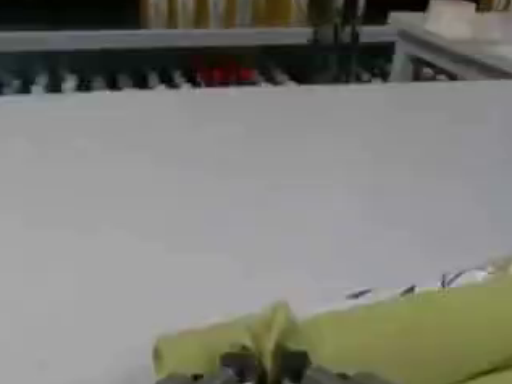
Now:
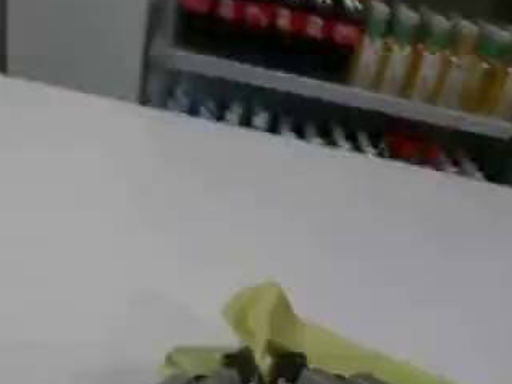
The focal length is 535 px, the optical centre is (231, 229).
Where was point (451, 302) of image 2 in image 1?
[221, 205]
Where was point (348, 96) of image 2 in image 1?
[148, 39]
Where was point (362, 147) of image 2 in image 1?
[179, 84]
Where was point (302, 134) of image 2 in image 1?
[117, 87]
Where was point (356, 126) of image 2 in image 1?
[169, 66]
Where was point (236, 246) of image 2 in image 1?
[3, 214]
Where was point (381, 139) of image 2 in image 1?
[195, 72]
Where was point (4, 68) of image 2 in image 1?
out of view
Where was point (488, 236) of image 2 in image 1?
[262, 136]
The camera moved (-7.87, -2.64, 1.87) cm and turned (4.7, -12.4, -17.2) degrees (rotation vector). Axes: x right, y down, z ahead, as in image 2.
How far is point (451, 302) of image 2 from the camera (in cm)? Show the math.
Same point in image 1: (221, 205)
Lens distortion: small
Corrected for the turn = (221, 205) rotated by (-4.7, 12.4, 17.2) degrees = (338, 264)
Disparity in x = 338 - 451 = -113 px
Pixels from centre = 338 - 231 = 107 px
Depth = (focal length * move right - pixels from centre * move ahead) / disparity = (535 * (-7.87) - 107 * 1.87) / (-113) = (-4210.45 - 200.09) / (-113) = -4410.54 / (-113) = 39.0 cm
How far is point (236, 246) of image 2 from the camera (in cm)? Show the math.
Same point in image 1: (3, 214)
Lens distortion: small
Corrected for the turn = (3, 214) rotated by (-4.7, 12.4, 17.2) degrees = (136, 211)
Disparity in x = 136 - 236 = -100 px
Pixels from centre = 136 - 231 = -95 px
Depth = (focal length * move right - pixels from centre * move ahead) / disparity = (535 * (-7.87) - (-95) * 1.87) / (-100) = (-4210.45 - (-177.65)) / (-100) = -4032.8 / (-100) = 40.3 cm
